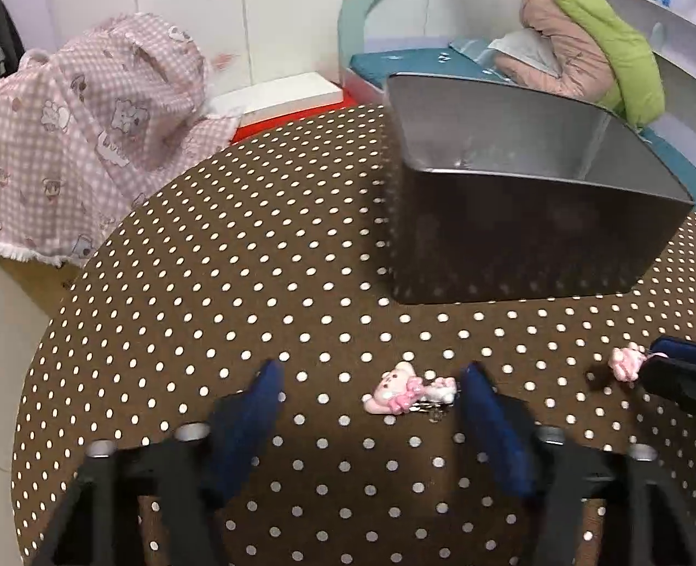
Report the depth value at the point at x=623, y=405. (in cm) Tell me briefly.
The distance between the lens and the point at x=623, y=405 is 10.3 centimetres.
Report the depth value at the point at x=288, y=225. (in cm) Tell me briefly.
The distance between the lens and the point at x=288, y=225 is 17.6 centimetres.
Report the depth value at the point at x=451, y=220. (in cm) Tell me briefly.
The distance between the lens and the point at x=451, y=220 is 10.4 centimetres.
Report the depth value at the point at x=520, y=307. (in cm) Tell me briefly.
The distance between the lens and the point at x=520, y=307 is 13.9 centimetres.
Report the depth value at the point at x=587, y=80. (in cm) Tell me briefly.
The distance between the lens and the point at x=587, y=80 is 77.1 centimetres.
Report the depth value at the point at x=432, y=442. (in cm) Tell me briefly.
The distance between the lens and the point at x=432, y=442 is 10.7 centimetres.
